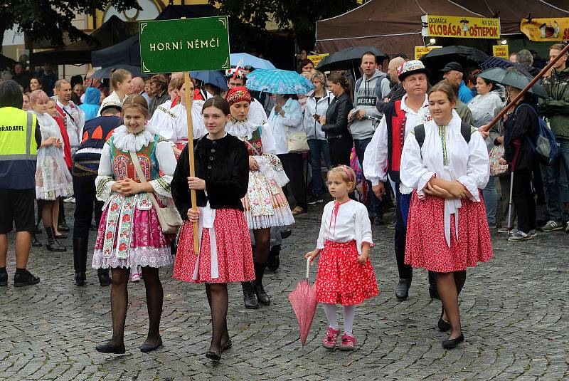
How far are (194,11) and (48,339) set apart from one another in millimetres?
15431

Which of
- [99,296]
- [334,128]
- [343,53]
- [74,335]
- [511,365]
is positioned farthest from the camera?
[343,53]

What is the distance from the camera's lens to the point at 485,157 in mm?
6715

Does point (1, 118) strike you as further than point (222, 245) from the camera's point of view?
Yes

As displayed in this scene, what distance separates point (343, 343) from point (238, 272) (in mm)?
948

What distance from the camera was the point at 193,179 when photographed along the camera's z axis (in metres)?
6.41

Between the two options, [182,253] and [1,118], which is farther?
[1,118]

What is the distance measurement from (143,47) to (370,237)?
218 cm

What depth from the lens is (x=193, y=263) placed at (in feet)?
21.3

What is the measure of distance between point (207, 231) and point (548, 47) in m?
14.7

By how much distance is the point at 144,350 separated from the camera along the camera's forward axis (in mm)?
6691

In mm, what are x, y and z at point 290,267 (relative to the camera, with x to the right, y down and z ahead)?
(66, 834, 9789)

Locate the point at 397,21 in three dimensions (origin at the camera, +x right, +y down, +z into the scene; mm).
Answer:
(2018, -3011, 16031)

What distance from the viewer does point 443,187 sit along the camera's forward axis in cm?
656

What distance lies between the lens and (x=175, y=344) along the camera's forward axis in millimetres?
6918

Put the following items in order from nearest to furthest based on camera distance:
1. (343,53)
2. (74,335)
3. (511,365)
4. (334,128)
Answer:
(511,365), (74,335), (334,128), (343,53)

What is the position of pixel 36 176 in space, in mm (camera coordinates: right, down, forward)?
(-3133, -180, 11391)

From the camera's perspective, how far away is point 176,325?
7492mm

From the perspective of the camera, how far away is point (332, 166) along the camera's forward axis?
13.1 m

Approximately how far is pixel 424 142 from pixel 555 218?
5.37 meters

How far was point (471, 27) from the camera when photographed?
1570 cm

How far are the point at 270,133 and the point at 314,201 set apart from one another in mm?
6273

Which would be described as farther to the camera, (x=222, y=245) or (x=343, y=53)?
(x=343, y=53)
